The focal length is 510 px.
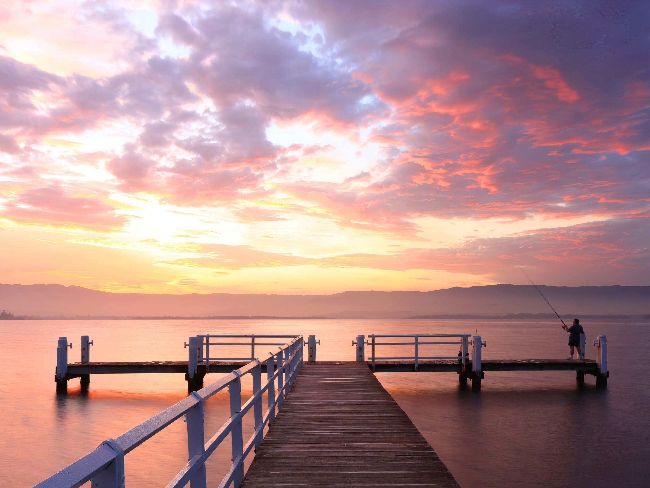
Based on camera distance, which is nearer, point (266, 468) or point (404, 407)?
point (266, 468)

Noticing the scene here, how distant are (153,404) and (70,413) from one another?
319cm

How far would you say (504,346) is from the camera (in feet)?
201

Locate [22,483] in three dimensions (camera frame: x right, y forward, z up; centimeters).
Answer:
(-771, 1292, -610)

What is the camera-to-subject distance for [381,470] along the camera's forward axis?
6144mm

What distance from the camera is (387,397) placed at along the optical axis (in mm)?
11211

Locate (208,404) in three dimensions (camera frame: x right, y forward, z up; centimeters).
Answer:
(-477, 2079, -660)

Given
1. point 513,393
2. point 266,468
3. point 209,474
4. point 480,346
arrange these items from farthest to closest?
1. point 513,393
2. point 480,346
3. point 209,474
4. point 266,468

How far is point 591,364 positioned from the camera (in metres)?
21.2

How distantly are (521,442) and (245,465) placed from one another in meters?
8.01

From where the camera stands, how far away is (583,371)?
23.4 meters

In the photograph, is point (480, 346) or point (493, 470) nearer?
point (493, 470)

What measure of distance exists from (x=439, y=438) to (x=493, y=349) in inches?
1680

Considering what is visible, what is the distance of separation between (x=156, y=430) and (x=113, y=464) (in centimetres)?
47

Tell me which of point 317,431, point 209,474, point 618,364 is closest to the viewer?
point 317,431

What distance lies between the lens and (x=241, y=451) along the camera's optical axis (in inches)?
233

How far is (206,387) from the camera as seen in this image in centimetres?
407

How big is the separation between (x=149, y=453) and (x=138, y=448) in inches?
37.3

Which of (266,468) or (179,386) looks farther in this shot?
(179,386)

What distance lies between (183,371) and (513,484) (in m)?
12.4

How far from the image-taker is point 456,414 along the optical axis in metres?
18.7

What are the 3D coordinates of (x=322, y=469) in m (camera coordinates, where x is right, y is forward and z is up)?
(-0.03, 6.19, -2.77)

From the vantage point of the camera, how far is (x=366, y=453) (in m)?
6.84
